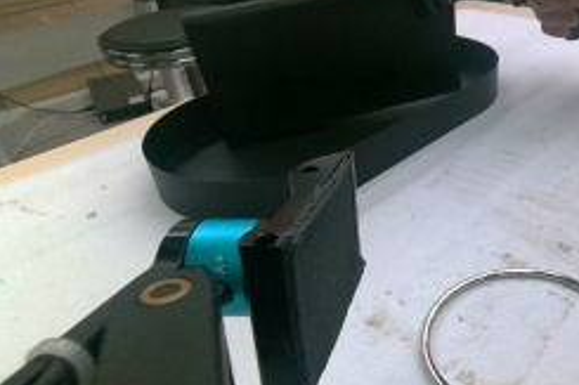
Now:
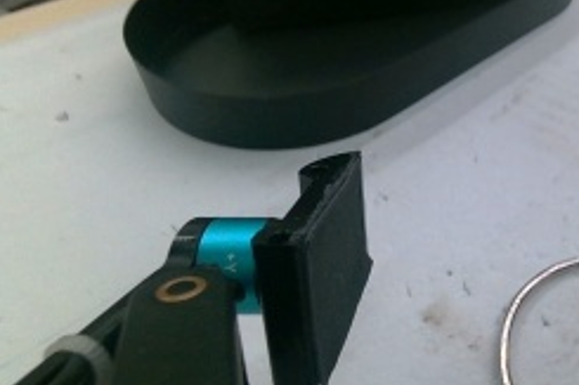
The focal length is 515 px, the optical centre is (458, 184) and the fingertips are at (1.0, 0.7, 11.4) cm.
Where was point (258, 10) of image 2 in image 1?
[245, 125]
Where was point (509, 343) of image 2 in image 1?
[430, 333]
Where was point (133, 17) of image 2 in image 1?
[150, 135]
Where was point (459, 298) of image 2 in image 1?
[395, 308]
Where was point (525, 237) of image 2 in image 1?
[448, 264]
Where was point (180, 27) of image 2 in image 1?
[186, 143]
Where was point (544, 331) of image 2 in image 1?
[459, 324]
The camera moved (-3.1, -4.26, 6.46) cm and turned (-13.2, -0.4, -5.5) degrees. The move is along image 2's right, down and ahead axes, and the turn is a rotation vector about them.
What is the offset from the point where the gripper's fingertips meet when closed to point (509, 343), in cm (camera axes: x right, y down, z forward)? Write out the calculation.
Same point in image 1: (430, 333)
Lens distortion: small
With the camera's turn undone = (430, 333) rotated by (13.2, 0.4, 5.5) degrees = (427, 208)
Shift in y = 208 - 343 = -135 px
Pixels from centre = 208 - 184 = 24 px
Depth = (focal length * move down - pixels from centre * move ahead) / shift = (515 * (-4.26) - 24 * 6.46) / (-135) = (-2193.9 - 155.04) / (-135) = -2348.94 / (-135) = 17.4 cm
Right of the camera = (x - centre x) * depth / focal length = (509 - 458) * 17.4 / 515 = 1.7 cm
Down from the camera = (y - centre y) * depth / focal length = (343 - 184) * 17.4 / 515 = 5.4 cm
Offset = (right, down, depth) - fingertips = (1.7, 5.4, 17.4) - (1.0, 0.7, 11.4) = (0.7, 4.7, 6.0) cm
If I closed now, would that point be between the fingertips? no
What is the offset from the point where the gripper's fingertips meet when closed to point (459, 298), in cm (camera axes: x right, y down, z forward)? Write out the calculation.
Same point in image 1: (395, 308)
Lens distortion: small
With the camera's turn undone = (395, 308) rotated by (13.2, 0.4, 5.5) degrees = (395, 181)
Shift in y = 181 - 298 = -117 px
Pixels from centre = 181 - 184 = -3 px
Depth = (focal length * move down - pixels from centre * move ahead) / shift = (515 * (-4.26) - (-3) * 6.46) / (-117) = (-2193.9 - (-19.38)) / (-117) = -2174.52 / (-117) = 18.6 cm
Right of the camera = (x - centre x) * depth / focal length = (459 - 458) * 18.6 / 515 = 0.0 cm
Down from the camera = (y - centre y) * depth / focal length = (298 - 184) * 18.6 / 515 = 4.1 cm
Offset = (right, down, depth) - fingertips = (0.0, 4.1, 18.6) - (1.0, 0.7, 11.4) = (-1.0, 3.4, 7.2) cm
If I closed now, would that point be between the fingertips? no
